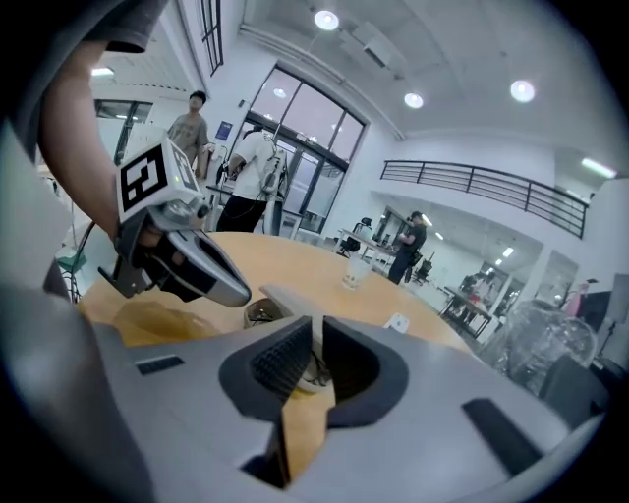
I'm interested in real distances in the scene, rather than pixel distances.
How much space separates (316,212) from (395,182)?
2798 millimetres

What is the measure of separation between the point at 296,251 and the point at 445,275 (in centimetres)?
675.6

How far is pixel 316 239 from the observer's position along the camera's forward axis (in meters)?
4.78

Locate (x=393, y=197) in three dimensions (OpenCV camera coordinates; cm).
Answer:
(265.1, -163.8, 460.5)

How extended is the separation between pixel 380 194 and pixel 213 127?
17.779ft

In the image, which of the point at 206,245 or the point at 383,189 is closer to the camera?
the point at 206,245

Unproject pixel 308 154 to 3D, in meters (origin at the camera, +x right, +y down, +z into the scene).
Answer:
(-0.239, -2.791, 4.122)

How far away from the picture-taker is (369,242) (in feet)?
7.49

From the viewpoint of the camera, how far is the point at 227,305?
138 millimetres

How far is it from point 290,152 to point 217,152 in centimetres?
199.9

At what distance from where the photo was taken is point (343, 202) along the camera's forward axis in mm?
4786

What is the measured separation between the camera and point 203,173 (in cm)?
282.9

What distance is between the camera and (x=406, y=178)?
3956 millimetres

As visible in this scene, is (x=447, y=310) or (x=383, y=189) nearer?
(x=447, y=310)

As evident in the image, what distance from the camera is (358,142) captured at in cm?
440.1

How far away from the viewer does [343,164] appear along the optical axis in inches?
179.62

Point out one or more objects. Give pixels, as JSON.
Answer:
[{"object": "glasses", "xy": [313, 372]}]
